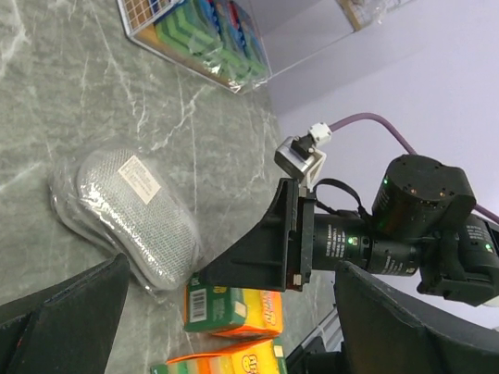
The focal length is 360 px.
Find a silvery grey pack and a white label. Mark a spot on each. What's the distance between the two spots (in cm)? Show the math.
Silvery grey pack: at (125, 212), depth: about 31.3 cm
White label: at (139, 176), depth: about 33.5 cm
Offset in the image plane: about 3.5 cm
Depth offset = 33.5 - 31.3 = 2.2 cm
Total distance = sqrt(offset in the image plane^2 + depth offset^2) = sqrt(3.5^2 + 2.2^2) = 4.1 cm
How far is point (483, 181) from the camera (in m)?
0.721
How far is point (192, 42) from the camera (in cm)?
51.9
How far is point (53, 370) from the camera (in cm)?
9.2
